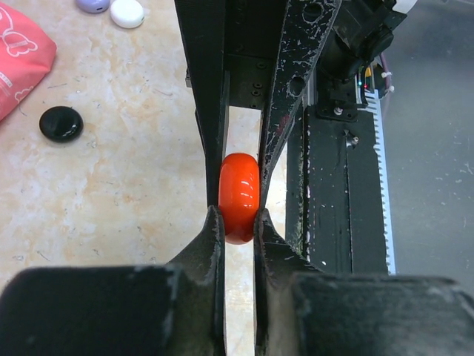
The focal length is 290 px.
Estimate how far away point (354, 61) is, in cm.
42.9
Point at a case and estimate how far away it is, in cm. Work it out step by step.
Pixel: (239, 196)
Edges: (239, 153), (239, 244)
Size in the image = 244 - 153 = 91 px
Physical size ≈ 4.5 cm
Depth = focal length · physical size / size in the image = 290 · 4.5 / 91 = 14.3 cm
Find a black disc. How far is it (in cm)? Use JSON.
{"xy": [61, 124], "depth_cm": 35.7}
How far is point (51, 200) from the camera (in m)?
0.34
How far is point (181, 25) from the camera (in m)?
0.13
